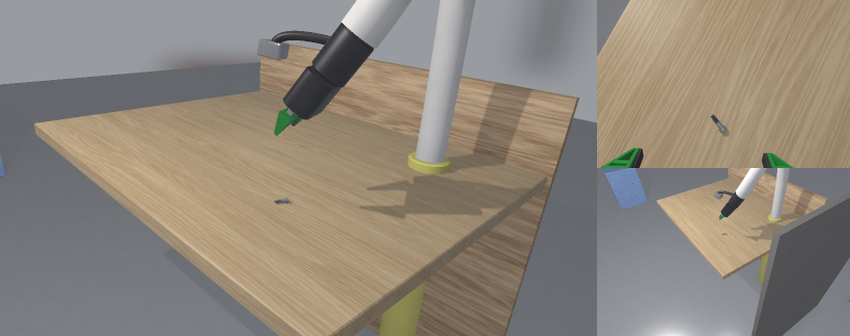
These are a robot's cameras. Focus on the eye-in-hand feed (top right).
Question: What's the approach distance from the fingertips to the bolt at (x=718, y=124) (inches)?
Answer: About 4.2 inches.

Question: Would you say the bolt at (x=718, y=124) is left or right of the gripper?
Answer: Right.

